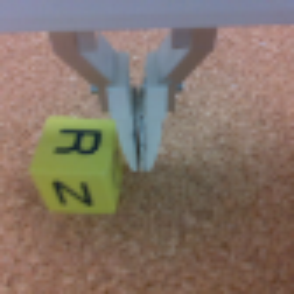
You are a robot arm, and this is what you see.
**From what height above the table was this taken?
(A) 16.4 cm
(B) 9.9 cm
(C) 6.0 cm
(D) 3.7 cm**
A

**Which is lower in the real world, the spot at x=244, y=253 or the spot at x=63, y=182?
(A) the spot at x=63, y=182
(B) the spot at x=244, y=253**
B

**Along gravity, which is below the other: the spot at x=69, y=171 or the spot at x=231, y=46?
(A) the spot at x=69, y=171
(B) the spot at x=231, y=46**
B

